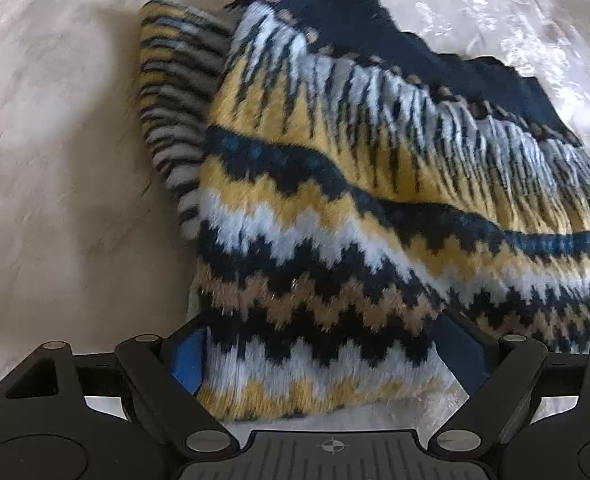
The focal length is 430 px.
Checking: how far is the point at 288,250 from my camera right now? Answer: It's about 6.3 inches away.
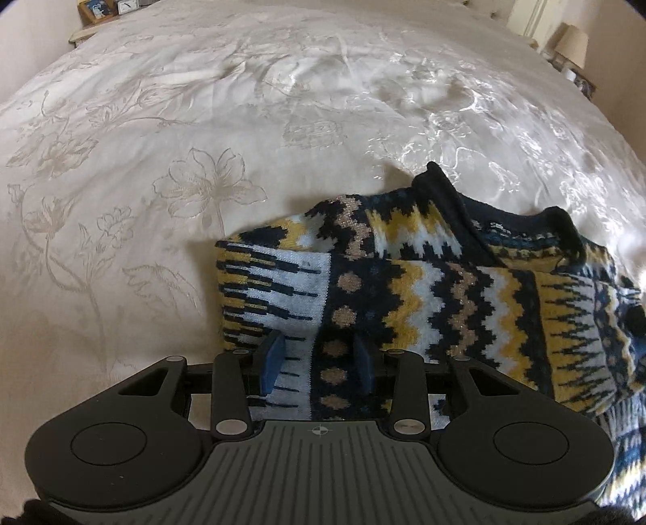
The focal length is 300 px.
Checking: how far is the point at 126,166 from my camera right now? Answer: It's about 7.2 inches away.
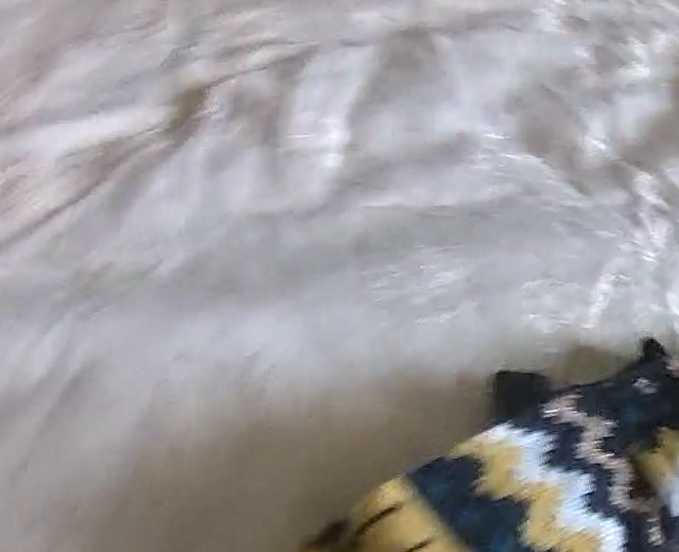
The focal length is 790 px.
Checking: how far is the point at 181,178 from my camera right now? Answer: It's about 14.1 inches away.
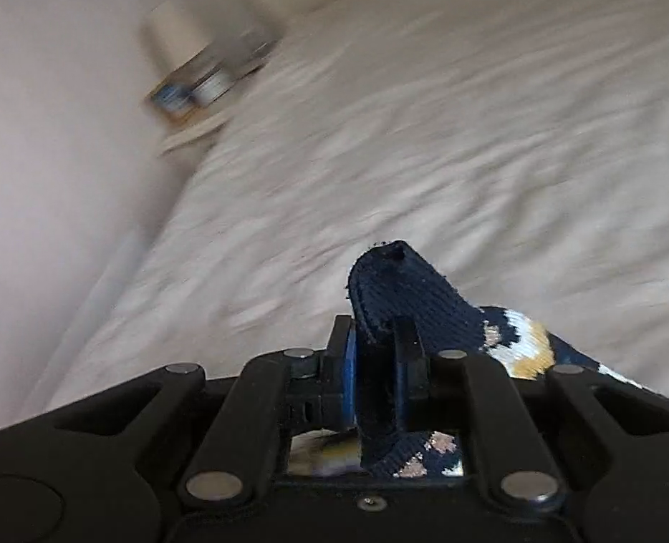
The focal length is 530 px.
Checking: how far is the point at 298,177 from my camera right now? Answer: It's about 36.5 inches away.
